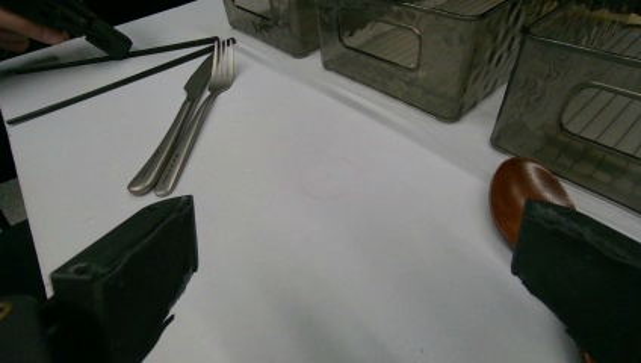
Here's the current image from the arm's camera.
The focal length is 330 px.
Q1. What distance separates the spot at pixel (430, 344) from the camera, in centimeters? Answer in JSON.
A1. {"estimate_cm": 14.2}

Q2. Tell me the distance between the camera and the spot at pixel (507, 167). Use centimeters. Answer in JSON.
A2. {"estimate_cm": 18.4}

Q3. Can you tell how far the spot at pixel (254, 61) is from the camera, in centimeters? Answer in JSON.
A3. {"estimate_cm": 35.4}

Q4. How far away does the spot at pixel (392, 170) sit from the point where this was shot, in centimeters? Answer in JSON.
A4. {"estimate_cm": 21.8}

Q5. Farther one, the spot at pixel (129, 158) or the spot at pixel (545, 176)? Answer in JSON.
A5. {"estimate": "spot at pixel (129, 158)"}

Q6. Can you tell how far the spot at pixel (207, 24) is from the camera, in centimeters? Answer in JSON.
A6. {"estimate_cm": 44.6}

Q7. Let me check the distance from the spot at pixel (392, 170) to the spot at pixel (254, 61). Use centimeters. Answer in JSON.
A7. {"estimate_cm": 21.7}

